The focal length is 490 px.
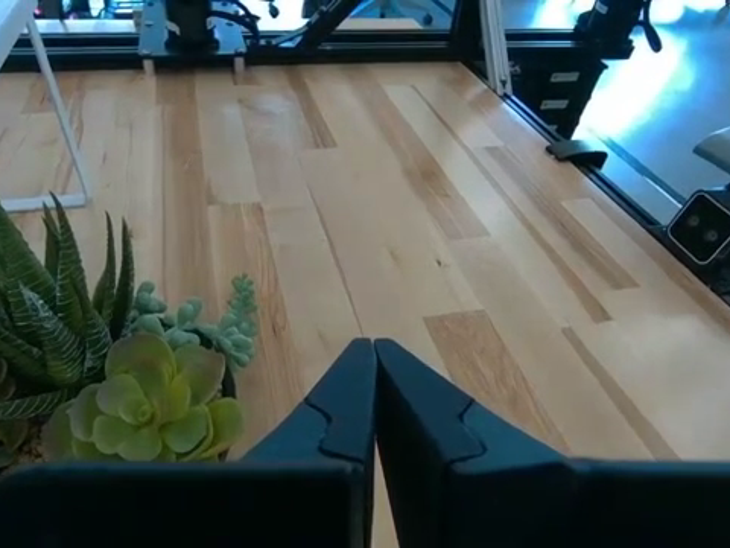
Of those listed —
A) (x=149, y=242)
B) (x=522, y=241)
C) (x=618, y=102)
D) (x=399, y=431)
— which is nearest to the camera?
(x=399, y=431)

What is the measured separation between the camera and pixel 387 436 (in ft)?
0.283

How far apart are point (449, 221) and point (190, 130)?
294 mm

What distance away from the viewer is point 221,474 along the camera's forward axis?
0.034m

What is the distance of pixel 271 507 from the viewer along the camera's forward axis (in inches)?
1.36

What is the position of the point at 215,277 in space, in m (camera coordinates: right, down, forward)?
(-0.113, 0.003, 0.364)

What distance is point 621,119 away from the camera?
2.532 meters

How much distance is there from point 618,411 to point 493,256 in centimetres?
15.1

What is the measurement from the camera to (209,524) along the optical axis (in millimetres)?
35

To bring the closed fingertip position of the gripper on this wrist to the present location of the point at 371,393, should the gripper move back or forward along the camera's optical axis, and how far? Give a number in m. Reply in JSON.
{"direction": "back", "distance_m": 0.031}

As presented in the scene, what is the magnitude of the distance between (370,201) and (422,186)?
0.195 feet

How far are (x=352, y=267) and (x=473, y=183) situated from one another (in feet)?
0.592

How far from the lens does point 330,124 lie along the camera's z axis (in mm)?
563

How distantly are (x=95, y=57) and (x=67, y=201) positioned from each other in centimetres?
29.6

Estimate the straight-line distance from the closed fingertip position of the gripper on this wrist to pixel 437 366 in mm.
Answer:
226

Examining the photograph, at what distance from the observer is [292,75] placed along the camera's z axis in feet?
2.147

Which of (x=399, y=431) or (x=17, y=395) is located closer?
(x=399, y=431)

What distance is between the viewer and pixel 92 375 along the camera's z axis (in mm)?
187

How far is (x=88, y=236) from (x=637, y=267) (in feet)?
1.483

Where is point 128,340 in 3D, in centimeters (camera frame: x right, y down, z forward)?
(-9.7, 2.7, 19.4)

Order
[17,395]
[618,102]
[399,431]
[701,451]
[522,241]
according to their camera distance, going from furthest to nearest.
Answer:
[618,102] > [522,241] > [701,451] > [17,395] > [399,431]

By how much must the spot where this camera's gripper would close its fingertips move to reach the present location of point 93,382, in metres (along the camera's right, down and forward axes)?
(-0.110, 0.023, 0.078)

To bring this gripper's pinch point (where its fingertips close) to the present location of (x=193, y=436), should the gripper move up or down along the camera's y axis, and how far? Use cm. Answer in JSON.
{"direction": "down", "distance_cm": 4.4}

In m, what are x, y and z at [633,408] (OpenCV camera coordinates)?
(0.169, 0.085, 0.320)

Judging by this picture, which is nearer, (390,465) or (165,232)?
(390,465)

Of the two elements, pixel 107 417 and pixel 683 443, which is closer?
pixel 107 417

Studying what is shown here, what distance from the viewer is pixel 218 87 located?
609 millimetres
